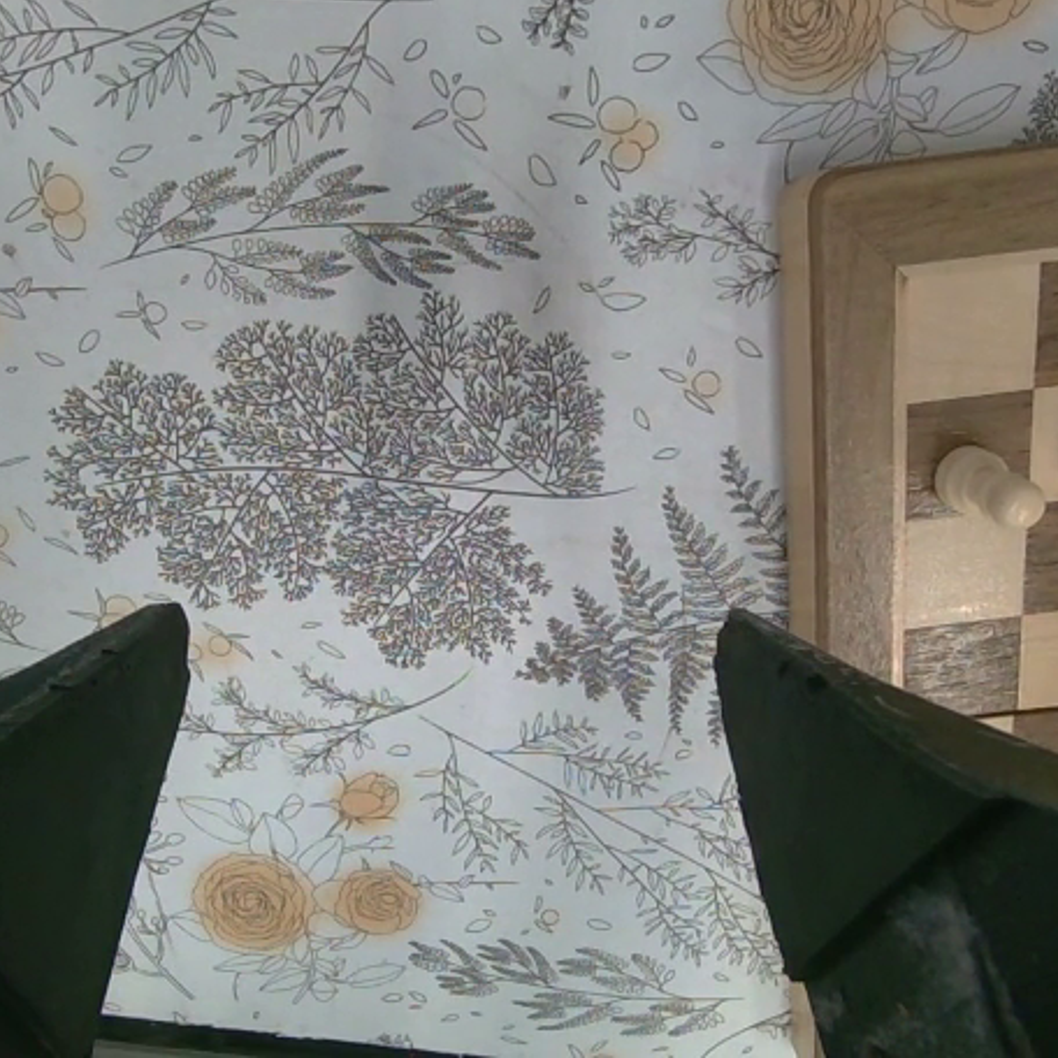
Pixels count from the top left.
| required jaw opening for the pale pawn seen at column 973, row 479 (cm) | 1.3 |
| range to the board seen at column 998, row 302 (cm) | 21.1 |
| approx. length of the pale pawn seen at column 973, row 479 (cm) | 2.7 |
